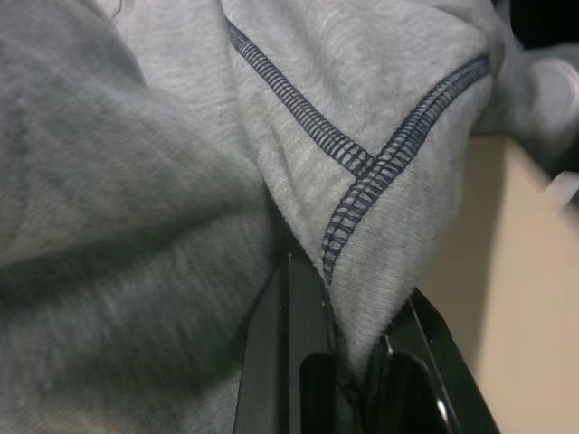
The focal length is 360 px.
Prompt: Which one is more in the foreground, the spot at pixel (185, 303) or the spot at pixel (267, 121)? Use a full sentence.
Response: Comparing how far the spot at pixel (185, 303) and the spot at pixel (267, 121) are from the camera, the nearer is the spot at pixel (185, 303).

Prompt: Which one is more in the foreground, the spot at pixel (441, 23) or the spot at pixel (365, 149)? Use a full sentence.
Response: Comparing how far the spot at pixel (441, 23) and the spot at pixel (365, 149) are from the camera, the nearer is the spot at pixel (365, 149).

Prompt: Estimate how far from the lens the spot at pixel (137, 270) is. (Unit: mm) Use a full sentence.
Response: The spot at pixel (137, 270) has a depth from the camera of 64mm.

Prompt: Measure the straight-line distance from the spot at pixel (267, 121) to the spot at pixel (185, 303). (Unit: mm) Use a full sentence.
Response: Measured point to point, the spot at pixel (267, 121) and the spot at pixel (185, 303) are 52mm apart.

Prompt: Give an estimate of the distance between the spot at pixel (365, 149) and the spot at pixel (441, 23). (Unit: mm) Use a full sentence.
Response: The real-world distance between the spot at pixel (365, 149) and the spot at pixel (441, 23) is approximately 54mm.

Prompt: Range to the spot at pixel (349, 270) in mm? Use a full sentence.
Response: Looking through the camera, the spot at pixel (349, 270) is about 68mm away.

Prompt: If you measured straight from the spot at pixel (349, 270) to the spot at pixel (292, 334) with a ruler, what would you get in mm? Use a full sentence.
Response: From the spot at pixel (349, 270) to the spot at pixel (292, 334) it is 16mm.

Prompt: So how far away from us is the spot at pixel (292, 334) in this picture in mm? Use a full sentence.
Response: Seen from the camera, the spot at pixel (292, 334) lies at a depth of 63mm.

